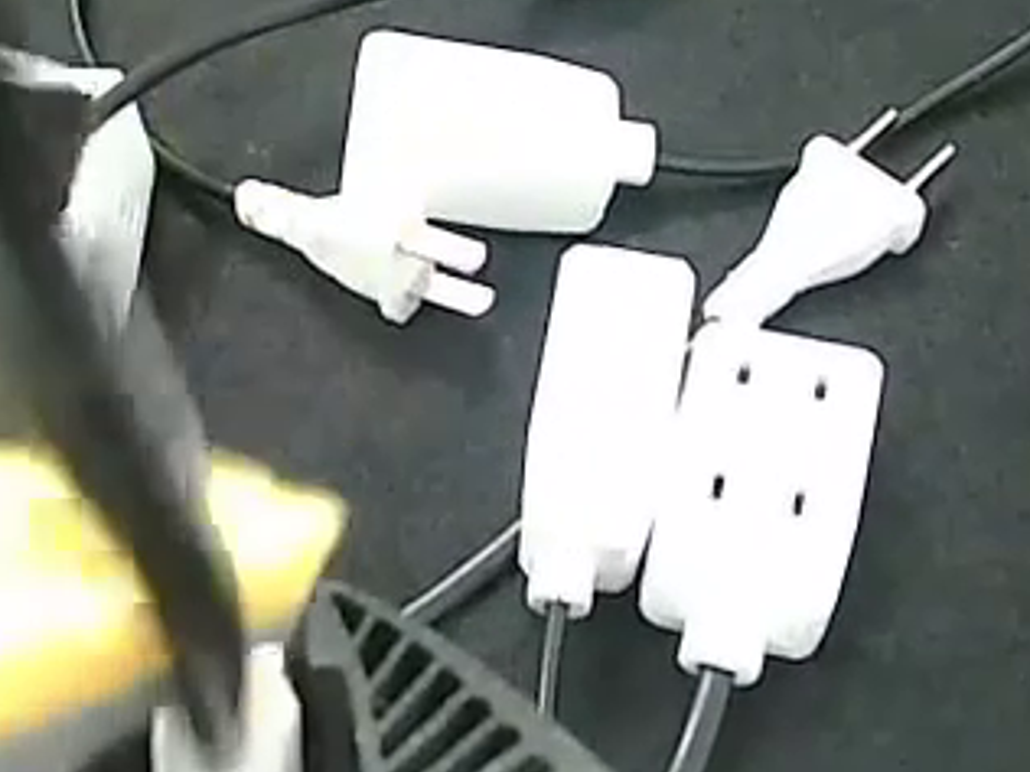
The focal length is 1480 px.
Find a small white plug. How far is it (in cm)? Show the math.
Position in the image: (845, 216)
Opposite edges: (779, 199), (875, 261)
Span in the image = sqrt((875 - 779)**2 + (261 - 199)**2) = 114 px
True span ~ 2.0 cm
Depth = focal length * true span / span in the image = 1480 * 2.0 / 114 = 26.0 cm
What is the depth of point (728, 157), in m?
0.28
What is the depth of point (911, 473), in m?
0.24
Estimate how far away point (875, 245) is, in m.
0.26
